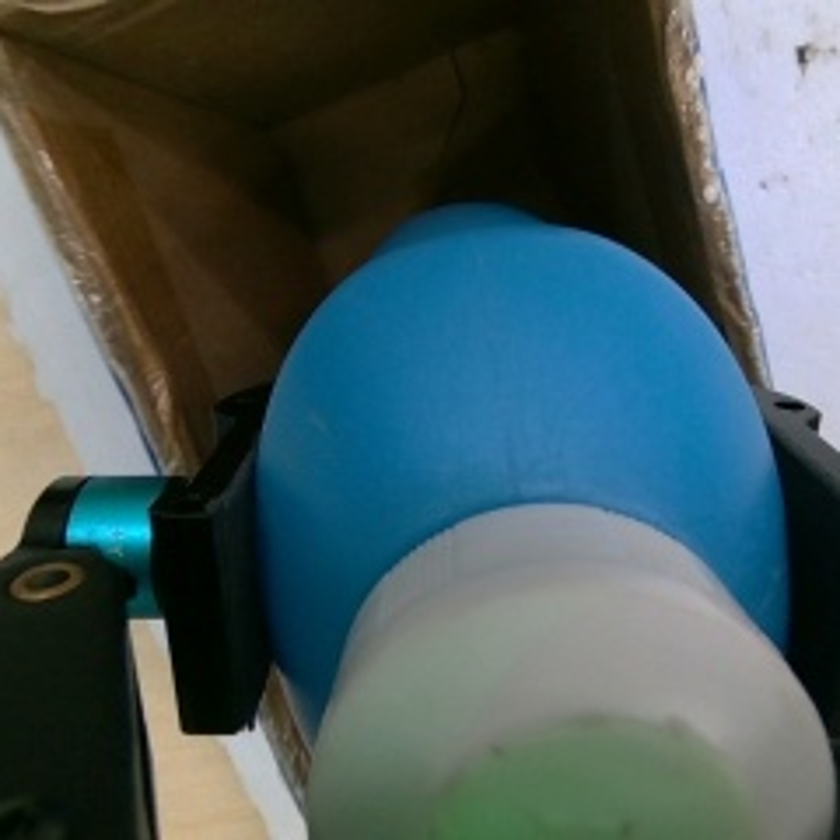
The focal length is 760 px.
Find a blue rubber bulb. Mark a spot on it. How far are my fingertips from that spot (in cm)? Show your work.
Where the fingertips would meet: at (506, 470), depth ≈ 11.4 cm
Blue rubber bulb: at (509, 376), depth ≈ 8.0 cm
Forward = object depth - fingertip depth = 8.0 - 11.4 = -3.4 cm
Right of the fingertips ≈ -0.3 cm
Down from the fingertips ≈ -1.2 cm
Straight-line distance = sqrt(forward^2 + right^2 + down^2) = sqrt((-3.4)^2 + (-0.3)^2 + (-1.2)^2) = 3.6 cm
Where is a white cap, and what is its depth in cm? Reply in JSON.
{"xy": [572, 701], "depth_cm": 5.2}
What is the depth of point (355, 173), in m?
0.27
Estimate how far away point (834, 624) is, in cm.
8.1
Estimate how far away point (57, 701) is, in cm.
5.6
